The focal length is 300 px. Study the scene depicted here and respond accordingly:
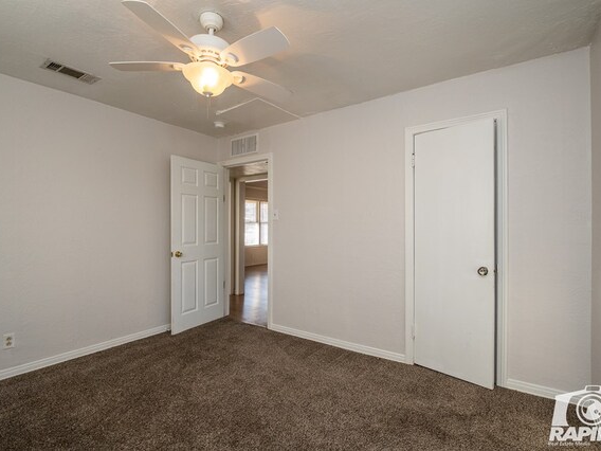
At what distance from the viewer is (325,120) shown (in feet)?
10.9

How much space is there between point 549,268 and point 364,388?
165cm

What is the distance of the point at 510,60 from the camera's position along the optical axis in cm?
228

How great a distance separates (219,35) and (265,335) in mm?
2985

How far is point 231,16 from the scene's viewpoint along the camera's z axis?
177 centimetres

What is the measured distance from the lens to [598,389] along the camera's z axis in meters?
1.95

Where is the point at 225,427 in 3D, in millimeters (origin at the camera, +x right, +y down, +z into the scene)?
(-472, 1272, 1882)

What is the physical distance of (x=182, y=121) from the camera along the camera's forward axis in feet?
11.8

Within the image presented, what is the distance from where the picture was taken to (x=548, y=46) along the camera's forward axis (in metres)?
2.09

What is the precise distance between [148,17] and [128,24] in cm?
77

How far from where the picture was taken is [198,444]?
1.73m

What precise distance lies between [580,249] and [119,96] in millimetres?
4104

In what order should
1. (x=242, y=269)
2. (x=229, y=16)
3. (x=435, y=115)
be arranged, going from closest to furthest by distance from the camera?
(x=229, y=16), (x=435, y=115), (x=242, y=269)

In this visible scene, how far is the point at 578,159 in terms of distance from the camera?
213 centimetres

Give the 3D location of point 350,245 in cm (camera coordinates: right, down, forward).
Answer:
(53, 21, 315)

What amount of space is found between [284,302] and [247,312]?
1057 millimetres

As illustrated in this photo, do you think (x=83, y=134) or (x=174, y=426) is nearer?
(x=174, y=426)

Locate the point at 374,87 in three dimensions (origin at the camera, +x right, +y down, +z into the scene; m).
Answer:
(0.67, -1.26, 2.72)

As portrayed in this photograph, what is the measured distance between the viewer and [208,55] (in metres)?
1.65

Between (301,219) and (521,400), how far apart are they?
2474 mm

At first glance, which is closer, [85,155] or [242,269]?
[85,155]

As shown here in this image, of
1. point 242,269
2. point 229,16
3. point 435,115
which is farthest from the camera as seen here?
point 242,269

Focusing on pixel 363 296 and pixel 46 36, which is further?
pixel 363 296
